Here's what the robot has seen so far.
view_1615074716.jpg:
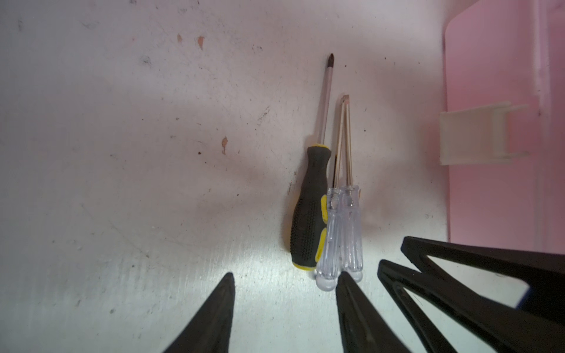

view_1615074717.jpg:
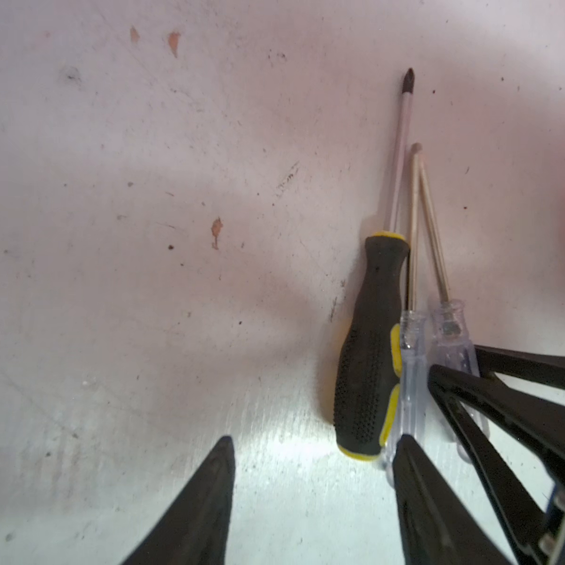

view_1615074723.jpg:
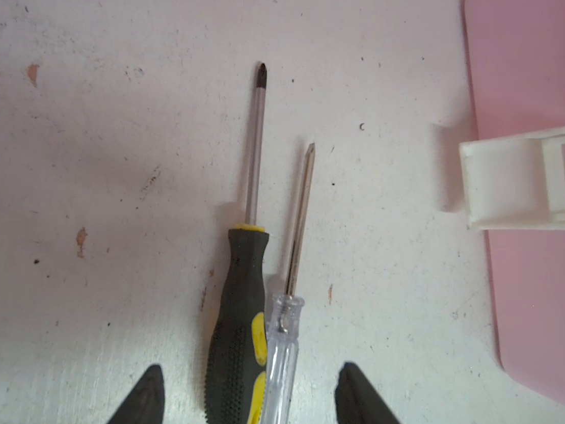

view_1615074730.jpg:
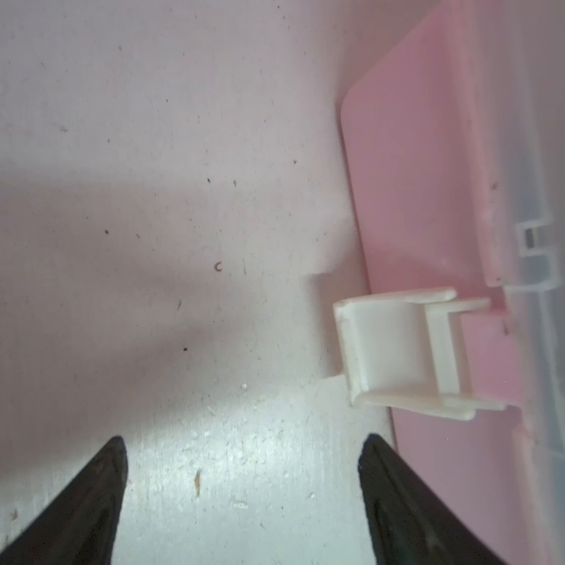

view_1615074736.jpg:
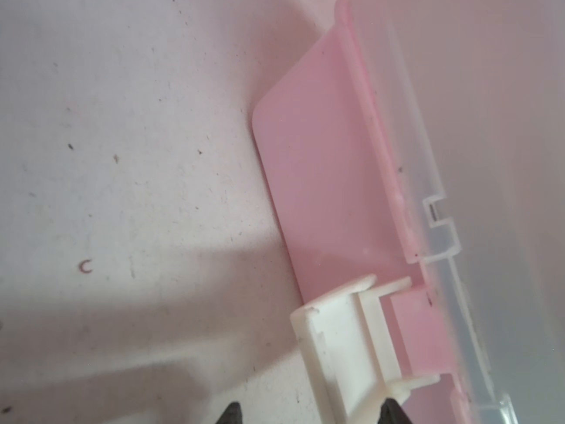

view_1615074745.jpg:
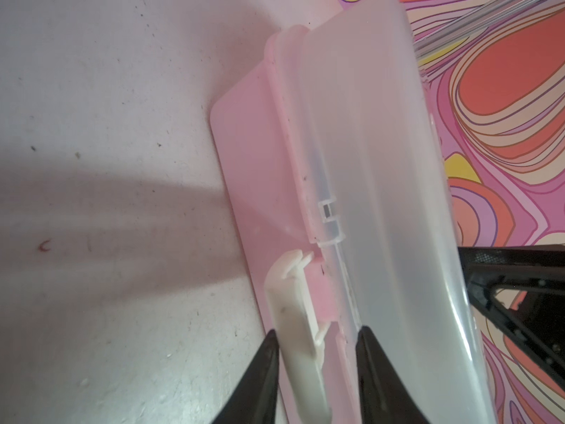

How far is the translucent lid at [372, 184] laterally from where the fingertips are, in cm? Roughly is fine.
Right 3 cm.
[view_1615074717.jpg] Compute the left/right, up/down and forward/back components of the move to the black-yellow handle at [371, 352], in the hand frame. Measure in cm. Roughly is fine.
Right 2 cm / up 1 cm / forward 3 cm.
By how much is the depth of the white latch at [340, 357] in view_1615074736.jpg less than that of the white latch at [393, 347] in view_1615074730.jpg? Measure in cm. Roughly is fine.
4 cm.
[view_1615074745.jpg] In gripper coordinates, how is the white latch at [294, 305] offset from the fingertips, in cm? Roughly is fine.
Left 1 cm / up 2 cm / forward 0 cm.
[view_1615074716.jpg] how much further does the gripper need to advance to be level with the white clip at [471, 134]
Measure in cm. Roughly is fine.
Around 11 cm.
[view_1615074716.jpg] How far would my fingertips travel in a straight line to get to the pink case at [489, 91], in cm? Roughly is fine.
Around 24 cm.
